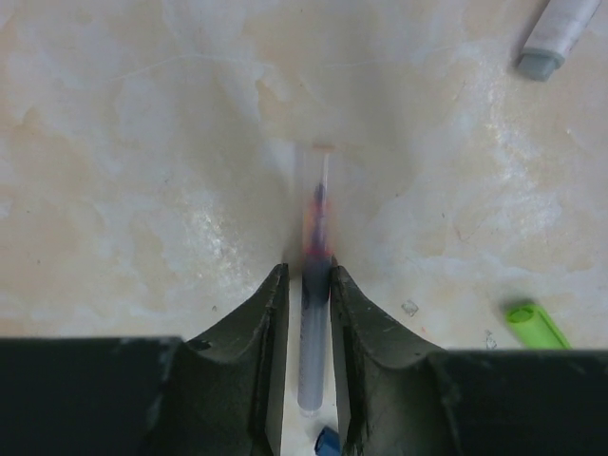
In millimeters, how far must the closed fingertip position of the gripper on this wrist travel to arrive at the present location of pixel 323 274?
5

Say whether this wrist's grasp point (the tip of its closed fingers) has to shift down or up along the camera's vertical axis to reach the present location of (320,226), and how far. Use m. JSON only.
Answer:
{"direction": "up", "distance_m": 0.020}

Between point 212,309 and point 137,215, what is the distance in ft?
0.165

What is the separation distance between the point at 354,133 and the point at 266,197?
0.040 metres

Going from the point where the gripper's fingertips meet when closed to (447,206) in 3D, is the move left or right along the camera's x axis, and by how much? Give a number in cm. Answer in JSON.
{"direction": "right", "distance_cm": 5.1}

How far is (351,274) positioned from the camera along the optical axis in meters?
0.151

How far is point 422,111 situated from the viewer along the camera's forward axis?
0.420 feet

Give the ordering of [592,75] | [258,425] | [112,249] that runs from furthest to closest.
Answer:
[112,249], [592,75], [258,425]

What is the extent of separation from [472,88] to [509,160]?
0.029 metres

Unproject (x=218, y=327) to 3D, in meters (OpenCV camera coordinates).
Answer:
(-0.021, 0.023, 0.087)

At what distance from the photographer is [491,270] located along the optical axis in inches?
5.77

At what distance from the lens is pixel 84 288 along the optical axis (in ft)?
0.532

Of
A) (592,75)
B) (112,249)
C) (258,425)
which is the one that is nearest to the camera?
(258,425)

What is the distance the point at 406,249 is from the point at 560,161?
6.2 centimetres

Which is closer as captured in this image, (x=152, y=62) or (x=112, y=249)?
(x=152, y=62)

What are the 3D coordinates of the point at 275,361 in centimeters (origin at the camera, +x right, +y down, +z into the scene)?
(-0.8, 3.2, 9.0)

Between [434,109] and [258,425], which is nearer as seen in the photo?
[258,425]

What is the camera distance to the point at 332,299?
13.5 centimetres

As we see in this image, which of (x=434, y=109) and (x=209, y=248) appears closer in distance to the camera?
(x=434, y=109)

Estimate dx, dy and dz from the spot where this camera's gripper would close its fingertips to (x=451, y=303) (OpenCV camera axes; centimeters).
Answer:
(5.8, 1.2, 0.4)

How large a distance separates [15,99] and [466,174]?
0.552 ft

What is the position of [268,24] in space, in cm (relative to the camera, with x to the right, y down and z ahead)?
(-1.3, -6.8, 12.2)

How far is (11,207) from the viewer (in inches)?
5.94

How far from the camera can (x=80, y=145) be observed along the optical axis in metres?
0.140

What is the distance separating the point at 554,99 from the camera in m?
0.124

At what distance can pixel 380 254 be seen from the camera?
0.483ft

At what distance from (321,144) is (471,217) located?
0.206 feet
